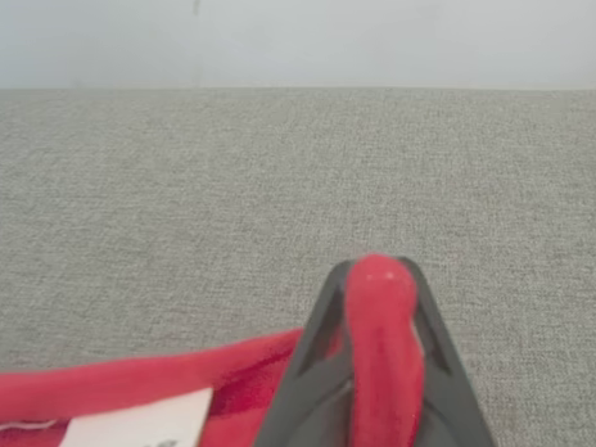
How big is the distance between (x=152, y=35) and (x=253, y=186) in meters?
0.31

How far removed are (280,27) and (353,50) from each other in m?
0.06

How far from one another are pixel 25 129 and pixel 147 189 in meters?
0.10

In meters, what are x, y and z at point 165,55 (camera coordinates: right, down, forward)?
(-0.107, -0.136, 0.545)

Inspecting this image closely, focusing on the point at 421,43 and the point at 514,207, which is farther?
the point at 421,43

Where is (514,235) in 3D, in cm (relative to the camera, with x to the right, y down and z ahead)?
(8.1, 0.4, 23.0)

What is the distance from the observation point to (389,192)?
0.26m

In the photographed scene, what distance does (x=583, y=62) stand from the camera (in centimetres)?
47.6

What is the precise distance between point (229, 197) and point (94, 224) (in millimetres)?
53

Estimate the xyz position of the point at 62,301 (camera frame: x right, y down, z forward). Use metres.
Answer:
(-0.079, 0.027, 0.225)

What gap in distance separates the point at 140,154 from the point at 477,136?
0.520ft

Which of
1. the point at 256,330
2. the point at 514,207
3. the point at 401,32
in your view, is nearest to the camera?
the point at 256,330

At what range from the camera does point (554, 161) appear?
0.895 feet

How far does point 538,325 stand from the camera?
0.19 metres

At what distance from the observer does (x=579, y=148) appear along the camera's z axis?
28.2 cm

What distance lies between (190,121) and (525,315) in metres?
0.21

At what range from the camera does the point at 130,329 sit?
0.21 m

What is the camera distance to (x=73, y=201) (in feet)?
0.91

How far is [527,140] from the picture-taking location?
0.959 ft

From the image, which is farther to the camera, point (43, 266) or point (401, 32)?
point (401, 32)

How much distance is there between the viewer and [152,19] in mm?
530

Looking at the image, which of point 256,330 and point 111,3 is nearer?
point 256,330

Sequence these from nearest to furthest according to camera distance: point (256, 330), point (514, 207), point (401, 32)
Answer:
point (256, 330) → point (514, 207) → point (401, 32)
